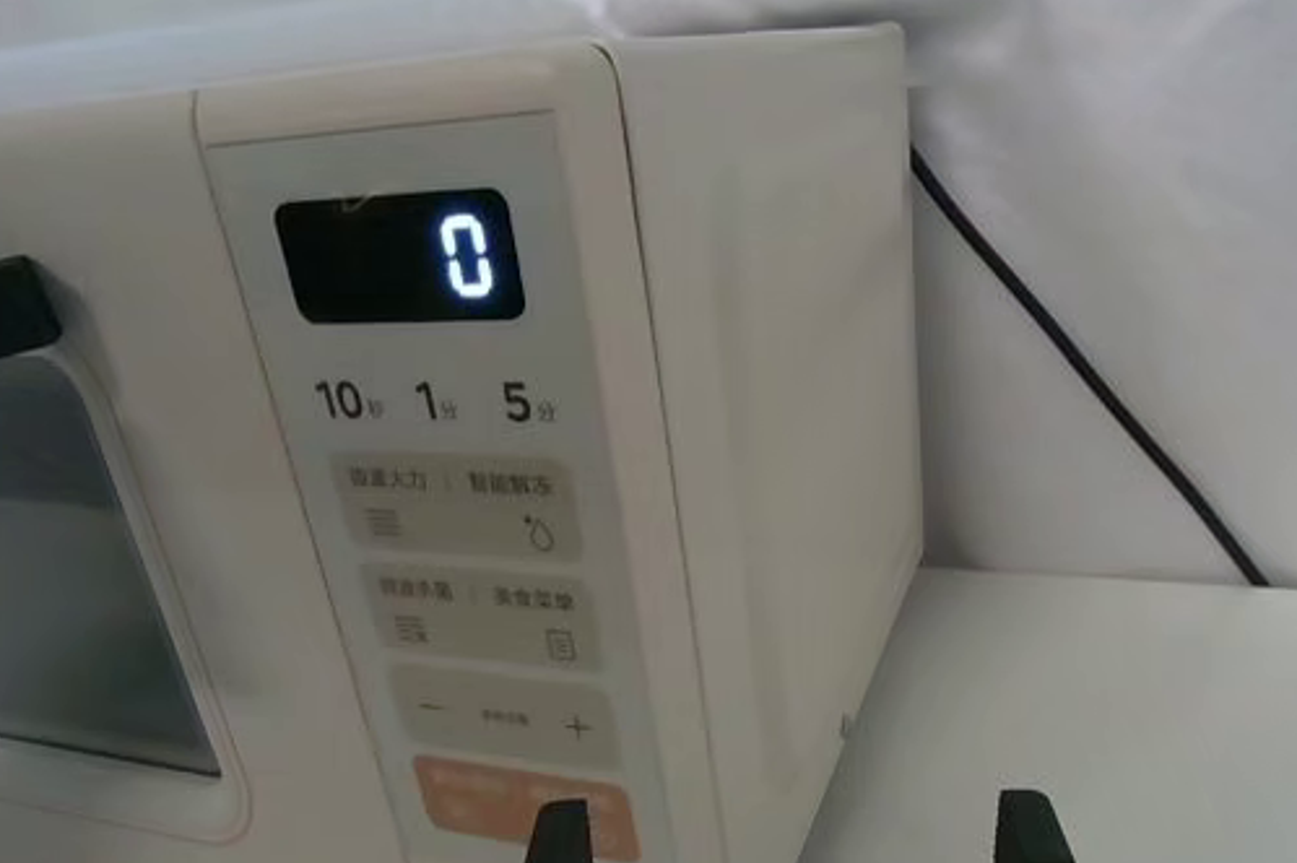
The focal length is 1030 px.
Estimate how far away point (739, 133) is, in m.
0.239
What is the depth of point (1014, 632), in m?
0.461
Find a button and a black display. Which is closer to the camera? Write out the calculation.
Button: pixel (541, 721), depth ≈ 22.8 cm
Black display: pixel (378, 258), depth ≈ 19.3 cm
Depths: 19.3 < 22.8
Closer to the camera: black display
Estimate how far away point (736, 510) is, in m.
0.250
